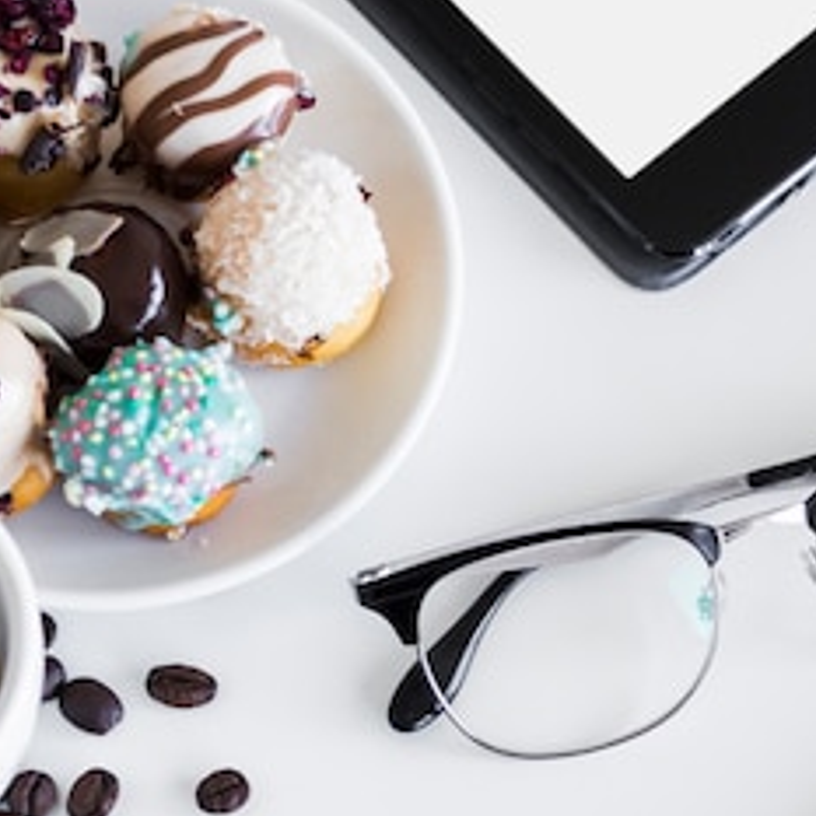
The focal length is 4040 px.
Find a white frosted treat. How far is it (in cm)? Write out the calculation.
Location: (292, 257)
Opposite edges: (288, 148), (295, 362)
Span in the image = √((295 - 288)² + (362 - 148)²) = 214 px
Physical span ≈ 3.7 cm
Depth = focal length · physical span / span in the image = 4040 · 3.7 / 214 = 69.9 cm
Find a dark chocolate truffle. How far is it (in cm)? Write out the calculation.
Location: (99, 278)
Opposite edges: (12, 267), (190, 292)
Span in the image = √((190 - 12)² + (292 - 267)²) = 180 px
Physical span ≈ 3.1 cm
Depth = focal length · physical span / span in the image = 4040 · 3.1 / 180 = 69.6 cm
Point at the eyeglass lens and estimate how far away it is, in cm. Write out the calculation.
Location: (572, 639)
Opposite edges: (429, 674), (716, 604)
Span in the image = √((716 - 429)² + (674 - 604)²) = 295 px
Physical span ≈ 5.4 cm
Depth = focal length · physical span / span in the image = 4040 · 5.4 / 295 = 74.0 cm
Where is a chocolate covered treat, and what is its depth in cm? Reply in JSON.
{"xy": [12, 96], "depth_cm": 68.7}
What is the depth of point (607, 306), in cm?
74.6
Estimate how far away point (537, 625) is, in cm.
73.4
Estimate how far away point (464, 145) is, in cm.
74.6
